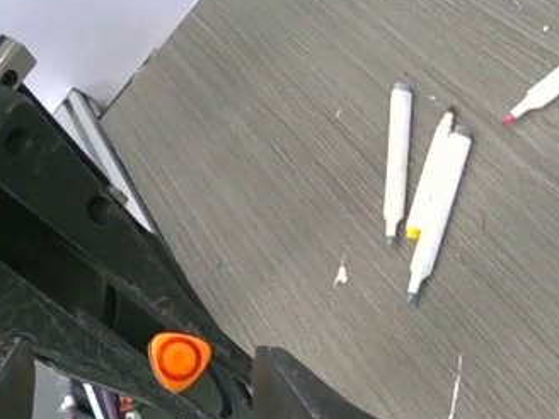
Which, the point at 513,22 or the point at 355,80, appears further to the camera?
the point at 355,80

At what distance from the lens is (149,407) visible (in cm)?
53.2

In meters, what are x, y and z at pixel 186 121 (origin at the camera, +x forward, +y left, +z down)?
(0.638, 0.082, -0.075)

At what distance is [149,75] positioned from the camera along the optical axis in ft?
2.267

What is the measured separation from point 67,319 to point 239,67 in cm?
44.7

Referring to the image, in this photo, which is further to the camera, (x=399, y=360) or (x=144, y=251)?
(x=399, y=360)

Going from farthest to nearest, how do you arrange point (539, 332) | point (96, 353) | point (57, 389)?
point (57, 389), point (539, 332), point (96, 353)

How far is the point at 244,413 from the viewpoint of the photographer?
22.6cm

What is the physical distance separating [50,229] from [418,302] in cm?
29.3

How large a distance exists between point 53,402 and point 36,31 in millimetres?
348

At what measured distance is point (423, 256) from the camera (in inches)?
18.02

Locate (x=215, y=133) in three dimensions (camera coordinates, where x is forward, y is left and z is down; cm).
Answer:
(61.1, 5.4, -6.1)

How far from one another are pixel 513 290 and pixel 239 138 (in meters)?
0.251

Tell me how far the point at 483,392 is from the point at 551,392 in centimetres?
3.4

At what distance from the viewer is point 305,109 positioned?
561mm

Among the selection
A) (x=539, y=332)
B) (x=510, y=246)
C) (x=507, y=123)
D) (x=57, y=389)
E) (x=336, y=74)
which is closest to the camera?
(x=539, y=332)

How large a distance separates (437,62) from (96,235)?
357 mm

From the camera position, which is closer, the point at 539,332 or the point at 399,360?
the point at 539,332

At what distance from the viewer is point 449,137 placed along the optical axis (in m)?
0.477

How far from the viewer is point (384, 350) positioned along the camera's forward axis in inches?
17.95

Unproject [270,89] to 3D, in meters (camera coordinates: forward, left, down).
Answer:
(0.591, 0.010, -0.093)

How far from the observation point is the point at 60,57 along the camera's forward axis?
71.6cm

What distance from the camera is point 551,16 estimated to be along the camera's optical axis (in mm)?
475
